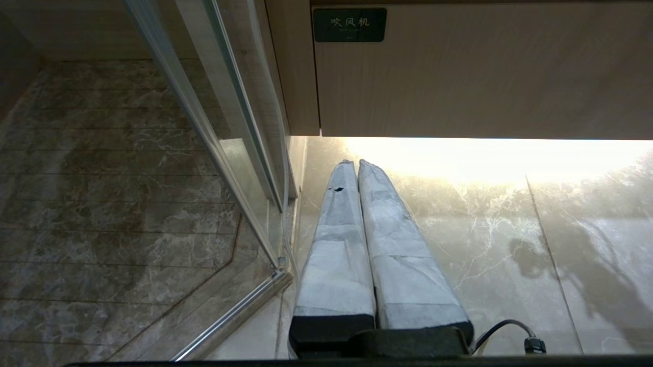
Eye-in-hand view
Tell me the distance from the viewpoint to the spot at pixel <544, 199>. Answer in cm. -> ~72.9 centimeters
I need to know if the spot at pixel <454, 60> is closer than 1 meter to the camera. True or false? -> True
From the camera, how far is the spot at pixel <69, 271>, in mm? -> ~659 millimeters
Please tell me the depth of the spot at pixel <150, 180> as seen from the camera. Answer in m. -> ~0.770 meters
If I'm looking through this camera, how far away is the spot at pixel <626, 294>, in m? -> ~0.616 meters
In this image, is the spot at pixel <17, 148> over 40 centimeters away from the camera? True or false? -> True
